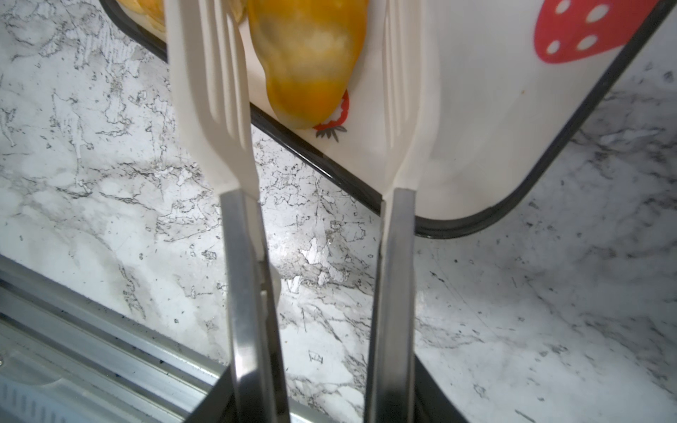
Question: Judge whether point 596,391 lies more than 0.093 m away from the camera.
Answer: Yes

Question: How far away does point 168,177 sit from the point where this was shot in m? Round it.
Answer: 0.16

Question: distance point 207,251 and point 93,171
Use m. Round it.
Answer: 0.10

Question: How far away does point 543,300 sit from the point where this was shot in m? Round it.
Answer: 0.13

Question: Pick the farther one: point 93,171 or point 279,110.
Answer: point 93,171

